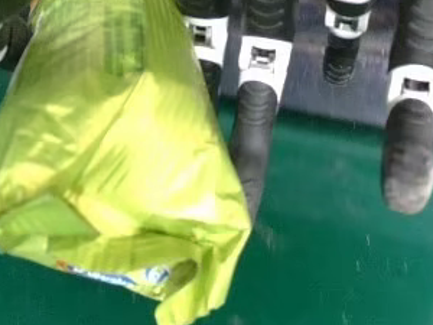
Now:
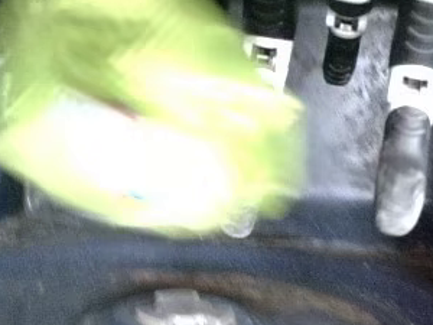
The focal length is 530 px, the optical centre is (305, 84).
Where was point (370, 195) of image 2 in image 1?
out of view
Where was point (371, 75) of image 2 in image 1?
out of view
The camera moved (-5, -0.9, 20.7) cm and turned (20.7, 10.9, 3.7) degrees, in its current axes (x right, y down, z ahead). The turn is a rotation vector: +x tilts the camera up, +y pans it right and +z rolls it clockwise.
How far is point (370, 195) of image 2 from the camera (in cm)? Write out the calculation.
Match in image 1: out of view, so can't triangulate
Depth by eye ≈ 35.6 cm
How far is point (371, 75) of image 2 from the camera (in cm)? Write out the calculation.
Match in image 1: out of view, so can't triangulate
Depth by eye ≈ 36.2 cm
